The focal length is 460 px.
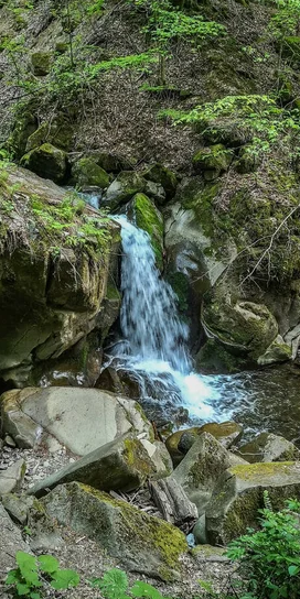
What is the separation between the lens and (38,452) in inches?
202

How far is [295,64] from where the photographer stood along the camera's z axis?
13457 millimetres

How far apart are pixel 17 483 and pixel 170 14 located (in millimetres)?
10556

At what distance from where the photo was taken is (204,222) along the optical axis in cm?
968

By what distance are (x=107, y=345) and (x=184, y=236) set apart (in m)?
2.84

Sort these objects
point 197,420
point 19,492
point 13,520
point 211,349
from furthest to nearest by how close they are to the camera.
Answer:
1. point 211,349
2. point 197,420
3. point 19,492
4. point 13,520

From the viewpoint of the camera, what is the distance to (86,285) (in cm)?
621

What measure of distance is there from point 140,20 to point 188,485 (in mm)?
13351

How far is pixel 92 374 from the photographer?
752 centimetres

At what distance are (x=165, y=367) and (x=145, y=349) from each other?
0.54 meters

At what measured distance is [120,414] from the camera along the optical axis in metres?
5.62

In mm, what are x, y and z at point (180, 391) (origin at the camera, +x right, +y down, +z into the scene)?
(545, 1655, 8310)

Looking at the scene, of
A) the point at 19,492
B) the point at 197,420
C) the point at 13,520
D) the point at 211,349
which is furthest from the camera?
the point at 211,349

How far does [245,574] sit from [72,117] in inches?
431

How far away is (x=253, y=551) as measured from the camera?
8.77ft

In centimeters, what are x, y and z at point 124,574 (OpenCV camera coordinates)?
(-14, 151, 253)

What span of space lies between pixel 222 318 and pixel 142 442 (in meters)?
4.15

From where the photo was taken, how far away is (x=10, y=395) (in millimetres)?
5806

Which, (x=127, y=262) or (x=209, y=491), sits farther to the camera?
(x=127, y=262)

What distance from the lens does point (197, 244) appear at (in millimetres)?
9609

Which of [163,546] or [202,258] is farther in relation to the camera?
[202,258]

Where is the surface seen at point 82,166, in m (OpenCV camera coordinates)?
(-1.49, -2.91, 10.14)

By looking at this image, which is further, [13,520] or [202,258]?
[202,258]
